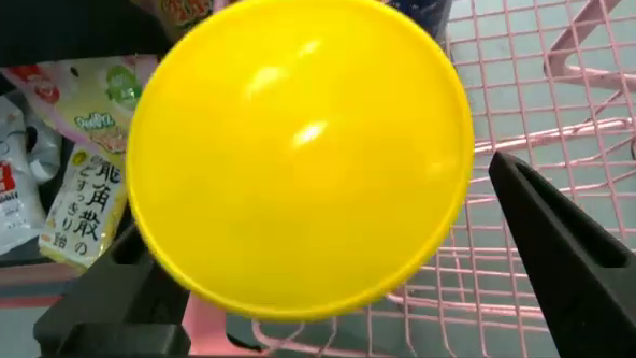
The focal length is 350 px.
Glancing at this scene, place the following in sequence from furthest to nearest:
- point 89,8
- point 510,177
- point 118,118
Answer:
point 89,8
point 118,118
point 510,177

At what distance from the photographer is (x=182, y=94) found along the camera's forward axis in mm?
79

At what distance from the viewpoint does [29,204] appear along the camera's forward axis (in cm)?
50.4

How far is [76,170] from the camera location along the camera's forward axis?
0.487m

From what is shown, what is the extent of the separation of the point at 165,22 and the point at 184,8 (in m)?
0.037

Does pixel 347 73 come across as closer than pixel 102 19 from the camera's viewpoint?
Yes

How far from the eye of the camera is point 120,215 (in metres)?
0.455

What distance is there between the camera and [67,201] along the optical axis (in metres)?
0.477

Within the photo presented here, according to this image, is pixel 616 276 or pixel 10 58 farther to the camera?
pixel 10 58

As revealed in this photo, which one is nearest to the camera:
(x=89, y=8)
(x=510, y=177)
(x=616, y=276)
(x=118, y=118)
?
(x=616, y=276)

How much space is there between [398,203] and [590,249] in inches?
2.03

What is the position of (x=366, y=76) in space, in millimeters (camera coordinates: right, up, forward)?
(11, 22, 75)

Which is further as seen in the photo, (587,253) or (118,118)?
(118,118)

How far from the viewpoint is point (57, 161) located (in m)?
0.533

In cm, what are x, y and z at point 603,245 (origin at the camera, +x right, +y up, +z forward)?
(6.5, -1.5, 7.9)

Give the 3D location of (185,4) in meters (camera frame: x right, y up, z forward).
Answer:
(-0.129, 0.169, 0.342)

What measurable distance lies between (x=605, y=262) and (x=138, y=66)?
0.936 feet

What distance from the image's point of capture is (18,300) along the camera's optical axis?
106.5 cm

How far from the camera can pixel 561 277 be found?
8.1 centimetres

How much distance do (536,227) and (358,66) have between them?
6.3 cm

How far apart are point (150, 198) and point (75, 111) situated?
0.306 metres

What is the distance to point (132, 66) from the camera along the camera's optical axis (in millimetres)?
260

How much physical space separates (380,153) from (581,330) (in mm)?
58
